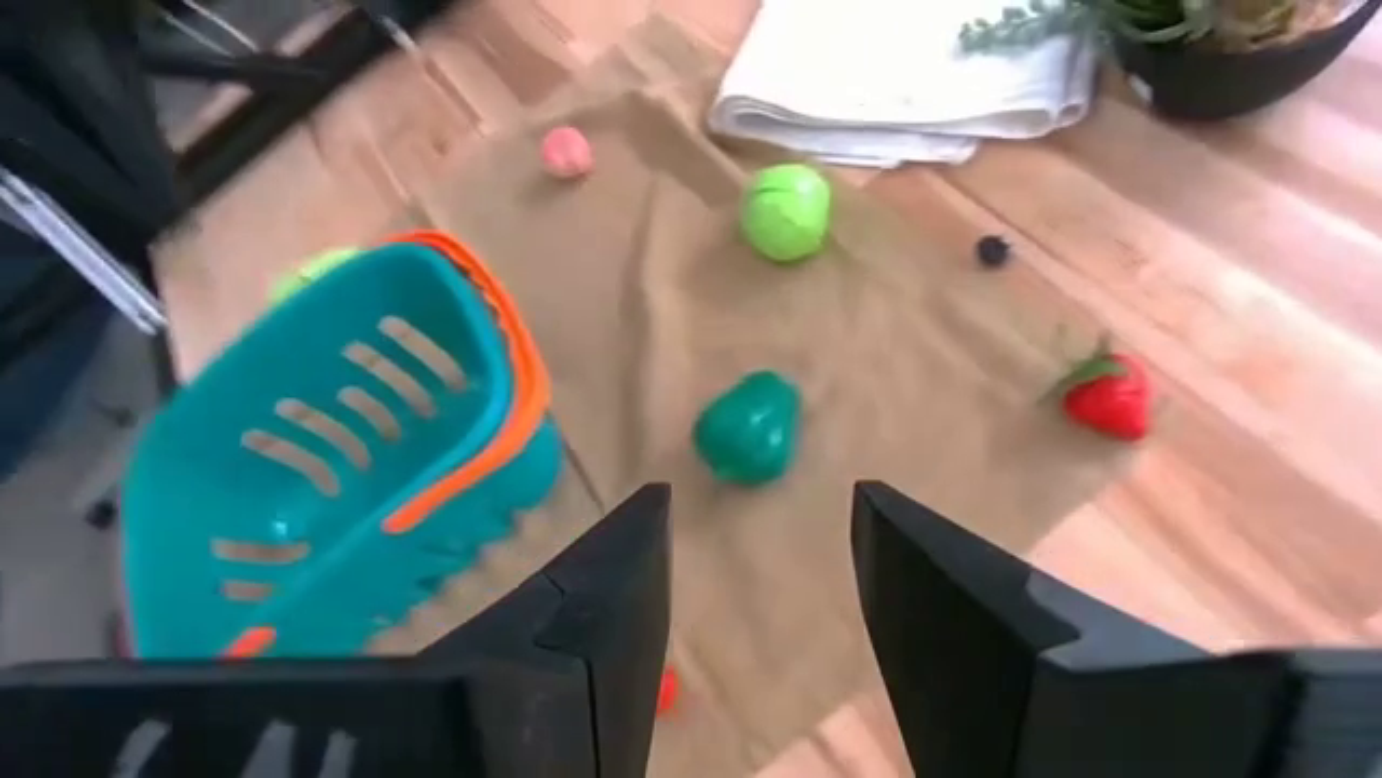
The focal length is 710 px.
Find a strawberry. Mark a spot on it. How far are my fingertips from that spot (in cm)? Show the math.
Where the fingertips would meet: pixel (768, 510), depth ≈ 10.9 cm
Strawberry: pixel (1106, 387), depth ≈ 28.3 cm
Ahead = object depth − fingertip depth = 28.3 − 10.9 = 17.4 cm
Right of the fingertips ≈ 15.4 cm
Down from the fingertips ≈ -2.0 cm
Straight-line distance = √(ahead² + right² + down²) = √(17.4² + 15.4² + (-2.0)²) = 23.3 cm
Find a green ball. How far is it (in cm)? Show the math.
Pixel: (784, 219)
Opposite edges: (786, 165), (786, 262)
Size in the image = 262 − 165 = 97 px
True size ≈ 5.3 cm
Distance from the camera = focal length × true size ÷ size in the image = 710 × 5.3 ÷ 97 = 38.8 cm
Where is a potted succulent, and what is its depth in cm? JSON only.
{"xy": [1216, 55], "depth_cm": 29.6}
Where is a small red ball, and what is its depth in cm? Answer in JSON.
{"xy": [568, 158], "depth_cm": 47.0}
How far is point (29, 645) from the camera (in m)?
1.691
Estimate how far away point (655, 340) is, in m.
0.401
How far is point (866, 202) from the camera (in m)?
0.396
